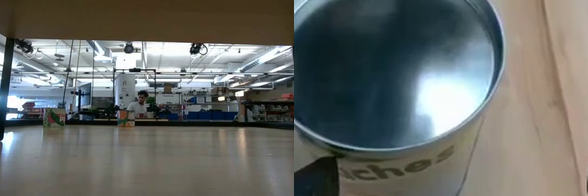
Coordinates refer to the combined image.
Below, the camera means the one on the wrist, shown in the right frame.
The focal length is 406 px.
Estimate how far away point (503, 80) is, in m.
0.396
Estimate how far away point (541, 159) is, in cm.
35.8
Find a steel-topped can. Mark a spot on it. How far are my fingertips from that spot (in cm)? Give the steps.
Where the fingertips would meet: at (471, 171), depth ≈ 10.9 cm
Steel-topped can: at (385, 89), depth ≈ 10.3 cm
Ahead = object depth − fingertip depth = 10.3 − 10.9 = -0.6 cm
Right of the fingertips ≈ -2.2 cm
Down from the fingertips ≈ -2.2 cm
Distance = √(ahead² + right² + down²) = √((-0.6)² + (-2.2)² + (-2.2)²) = 3.2 cm
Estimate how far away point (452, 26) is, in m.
0.112
